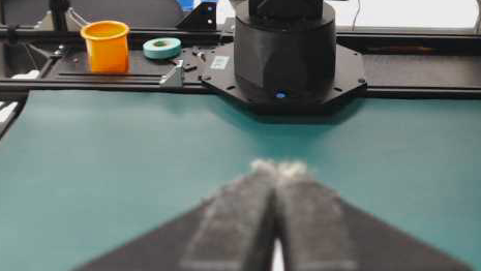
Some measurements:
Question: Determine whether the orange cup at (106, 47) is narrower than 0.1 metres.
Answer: Yep.

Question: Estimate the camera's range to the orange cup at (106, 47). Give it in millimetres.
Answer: About 870 millimetres.

